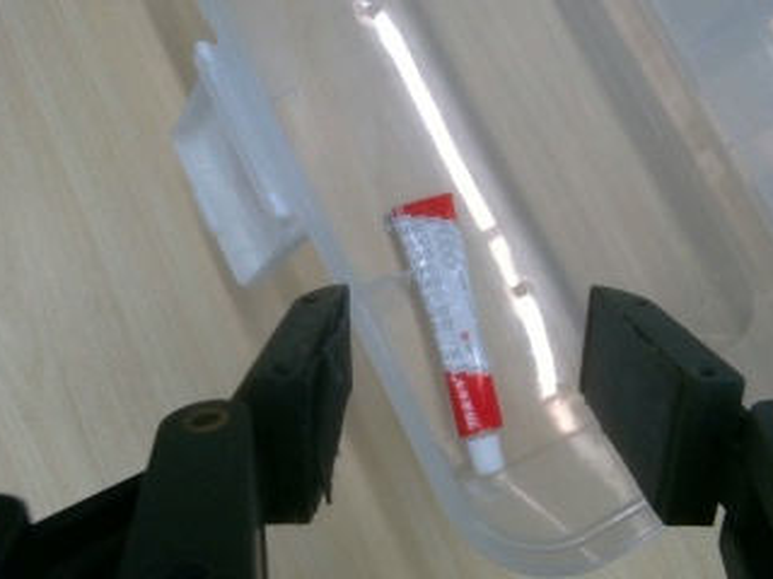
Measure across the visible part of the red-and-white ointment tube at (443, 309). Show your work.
Actual size ≈ 12.7 cm
Edge pixels: (419, 201), (480, 475)
Size in pixels = √((480 - 419)² + (475 - 201)²) = 281 px
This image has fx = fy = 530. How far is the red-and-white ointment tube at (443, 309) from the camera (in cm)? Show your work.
Depth = focal length · actual size / size in pixels = 530 · 12.7 / 281 = 24.0 cm
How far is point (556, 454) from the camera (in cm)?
24.8
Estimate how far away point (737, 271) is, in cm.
26.2
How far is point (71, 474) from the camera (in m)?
0.234
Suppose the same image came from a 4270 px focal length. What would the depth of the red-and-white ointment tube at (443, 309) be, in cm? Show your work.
Depth = focal length · actual size / size in pixels = 4270 · 12.7 / 281 = 193.0 cm
